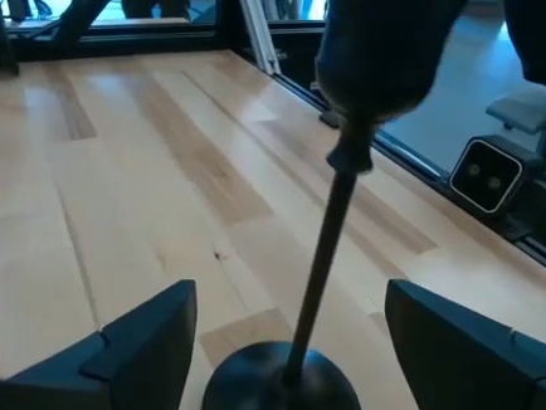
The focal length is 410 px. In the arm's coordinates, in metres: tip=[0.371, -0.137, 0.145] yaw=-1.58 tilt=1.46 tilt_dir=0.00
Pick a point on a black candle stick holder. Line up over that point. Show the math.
Black candle stick holder: pixel (336, 227)
Where the gripper would land: (294, 301)
Offset right in the image ≈ 0.012 m
Offset up in the image ≈ 0.008 m
Image right, in the arm's axes = (cos(yaw), sin(yaw)) = (cos(-1.58), sin(-1.58)) = (-0.009, -1.000)
Image up, in the arm's axes = (-sin(yaw), cos(yaw)) = (1.000, -0.009)
Move = offset right × image right + offset up × image up = 0.012 × (-0.009, -1.000) + 0.008 × (1.000, -0.009) = (0.008, -0.012) m
Target = tip + move = (0.371, -0.137) + (0.008, -0.012) = (0.379, -0.149) m
Length of the move = √(0.008² + (-0.012)²) = 0.014 m
Lined up to begin with (within 0.02 m)? 0.014 < 0.02, so yes
